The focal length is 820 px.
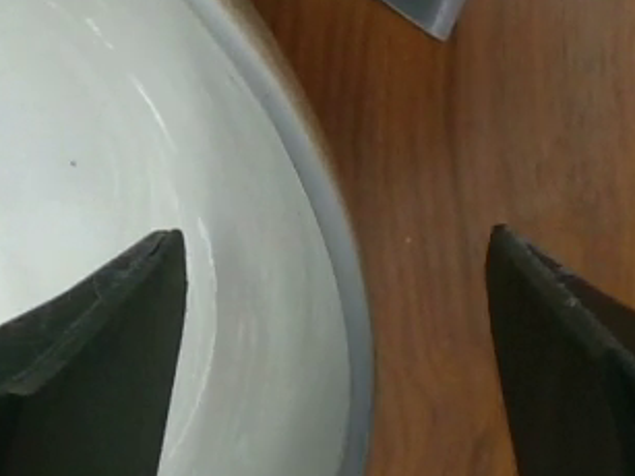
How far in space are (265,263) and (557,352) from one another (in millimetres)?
64

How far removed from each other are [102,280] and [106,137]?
6.6 centimetres

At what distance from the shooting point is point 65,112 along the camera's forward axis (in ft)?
0.568

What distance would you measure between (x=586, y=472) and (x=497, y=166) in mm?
116

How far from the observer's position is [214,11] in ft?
0.304

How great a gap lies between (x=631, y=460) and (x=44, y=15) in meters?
0.134

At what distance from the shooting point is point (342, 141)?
194mm

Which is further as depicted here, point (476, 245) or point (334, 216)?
point (476, 245)

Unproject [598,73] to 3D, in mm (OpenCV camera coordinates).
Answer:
(66, -38, 185)

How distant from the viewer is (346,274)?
108 millimetres

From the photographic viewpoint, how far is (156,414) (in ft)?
0.417

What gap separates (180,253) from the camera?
14.2 centimetres

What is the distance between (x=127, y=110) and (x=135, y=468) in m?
0.080

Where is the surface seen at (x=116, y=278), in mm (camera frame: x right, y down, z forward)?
(-28, 5, 117)

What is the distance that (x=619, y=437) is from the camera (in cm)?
7.8

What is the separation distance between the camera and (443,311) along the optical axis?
0.216 meters

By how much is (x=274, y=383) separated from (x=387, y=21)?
0.274ft

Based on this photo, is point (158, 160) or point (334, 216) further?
point (158, 160)

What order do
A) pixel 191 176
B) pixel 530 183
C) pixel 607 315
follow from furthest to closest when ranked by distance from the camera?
1. pixel 530 183
2. pixel 191 176
3. pixel 607 315

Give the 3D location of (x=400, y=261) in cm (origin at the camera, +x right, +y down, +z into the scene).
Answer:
(2.1, 0.6, 20.9)

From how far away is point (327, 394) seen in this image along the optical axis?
128mm

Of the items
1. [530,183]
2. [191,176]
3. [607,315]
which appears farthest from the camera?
[530,183]

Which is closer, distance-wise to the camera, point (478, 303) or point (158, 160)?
point (158, 160)
